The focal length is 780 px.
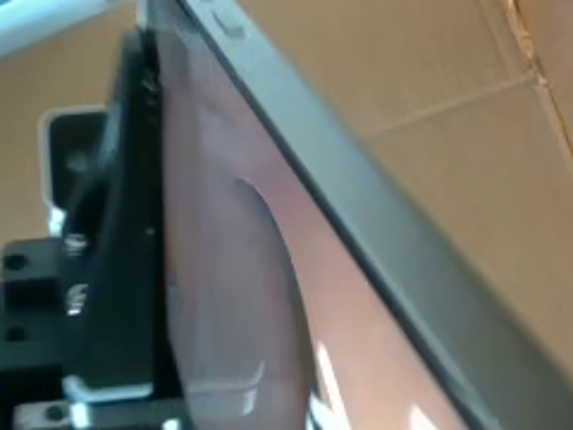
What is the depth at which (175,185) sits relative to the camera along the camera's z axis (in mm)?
152

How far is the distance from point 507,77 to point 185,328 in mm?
631

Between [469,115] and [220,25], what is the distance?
2.137 feet

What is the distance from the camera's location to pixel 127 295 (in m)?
0.167

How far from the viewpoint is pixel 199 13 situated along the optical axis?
120 millimetres

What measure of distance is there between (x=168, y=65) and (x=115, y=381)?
73 mm

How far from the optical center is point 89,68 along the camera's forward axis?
0.752 m

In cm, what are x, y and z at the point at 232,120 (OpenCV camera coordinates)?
(-0.8, -1.3, 11.0)

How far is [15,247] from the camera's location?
21.6 cm

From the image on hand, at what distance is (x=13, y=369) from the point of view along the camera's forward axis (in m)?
0.192

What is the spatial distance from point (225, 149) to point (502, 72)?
26.15 inches

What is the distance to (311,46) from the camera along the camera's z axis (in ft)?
2.470

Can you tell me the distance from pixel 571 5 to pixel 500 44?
4.82 inches

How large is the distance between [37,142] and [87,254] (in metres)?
0.600

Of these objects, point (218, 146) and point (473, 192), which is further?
point (473, 192)

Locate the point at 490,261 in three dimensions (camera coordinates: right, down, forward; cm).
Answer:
(17.2, 4.2, 74.1)

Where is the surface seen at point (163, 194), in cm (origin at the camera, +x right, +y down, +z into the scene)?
(-2.6, -0.4, 16.2)

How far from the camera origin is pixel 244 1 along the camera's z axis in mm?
757

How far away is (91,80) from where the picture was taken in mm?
752
